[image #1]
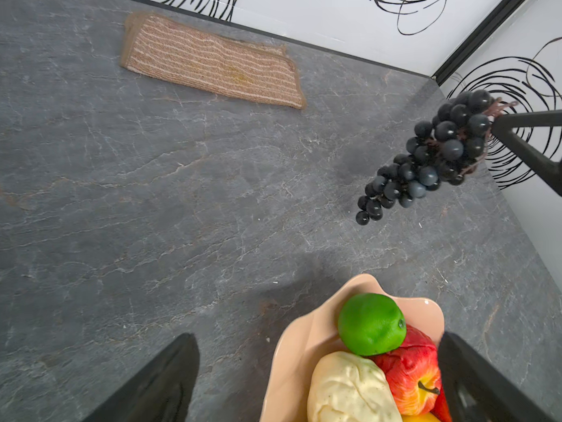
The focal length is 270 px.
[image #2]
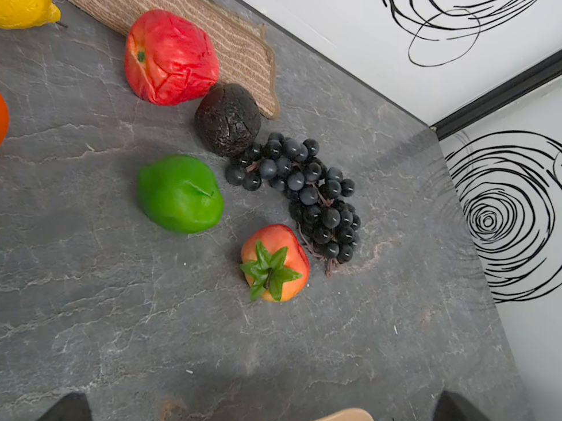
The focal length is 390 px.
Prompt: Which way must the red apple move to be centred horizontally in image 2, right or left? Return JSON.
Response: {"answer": "right"}

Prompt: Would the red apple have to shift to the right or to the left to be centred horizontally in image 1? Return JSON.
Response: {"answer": "left"}

